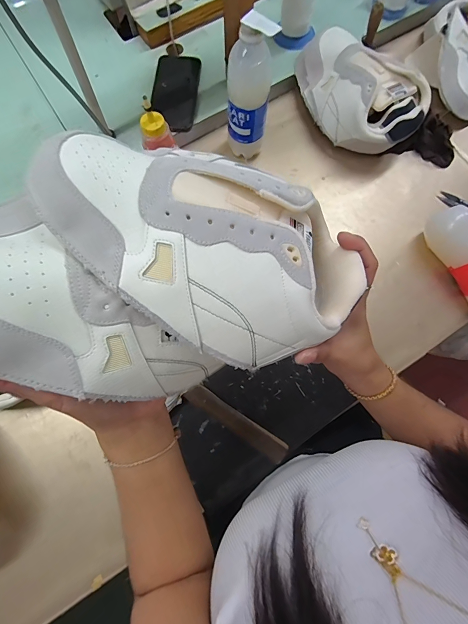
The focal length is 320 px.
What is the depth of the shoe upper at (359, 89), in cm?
54.9
